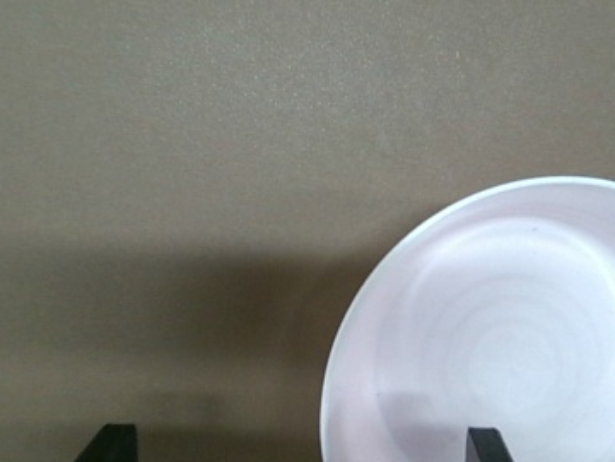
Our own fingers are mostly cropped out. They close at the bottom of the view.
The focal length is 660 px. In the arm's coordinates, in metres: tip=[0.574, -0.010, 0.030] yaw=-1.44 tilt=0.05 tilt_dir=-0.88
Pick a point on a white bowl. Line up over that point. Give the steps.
White bowl: at (574, 315)
Spot straight below the gripper: (305, 395)
Gap right in the image ≈ 0.082 m
Gap up in the image ≈ 0.024 m
Image right, in the arm's axes = (cos(yaw), sin(yaw)) = (cos(-1.44), sin(-1.44)) = (0.130, -0.991)
Image up, in the arm's axes = (-sin(yaw), cos(yaw)) = (0.991, 0.130)
Move = gap right × image right + gap up × image up = 0.082 × (0.130, -0.991) + 0.024 × (0.991, 0.130) = (0.034, -0.078) m
Target = tip + move = (0.574, -0.010) + (0.034, -0.078) = (0.608, -0.088) m
Distance to move = √(0.034² + (-0.078)²) = 0.085 m
Lined up before moving (within 0.02 m)? 0.085 ≥ 0.02, so no
